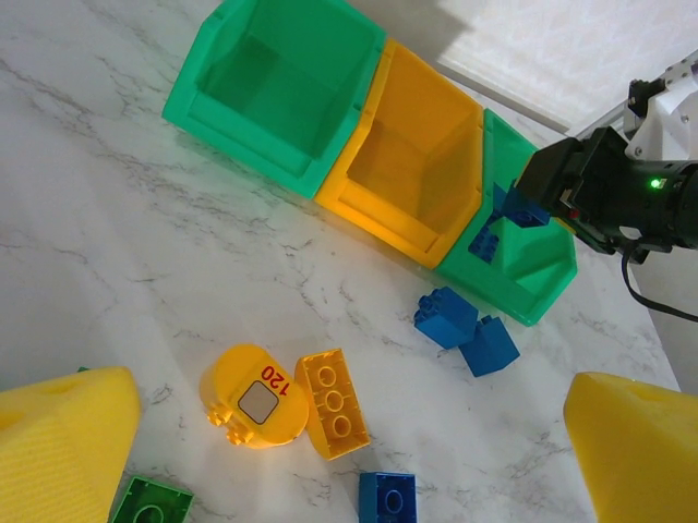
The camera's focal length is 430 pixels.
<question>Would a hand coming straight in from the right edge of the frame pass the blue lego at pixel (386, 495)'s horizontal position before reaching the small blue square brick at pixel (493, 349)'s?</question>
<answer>no</answer>
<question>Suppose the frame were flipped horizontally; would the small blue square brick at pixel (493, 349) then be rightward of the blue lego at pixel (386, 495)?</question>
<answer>no</answer>
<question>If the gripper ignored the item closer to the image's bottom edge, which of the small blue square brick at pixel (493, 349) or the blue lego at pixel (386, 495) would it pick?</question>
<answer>the small blue square brick</answer>
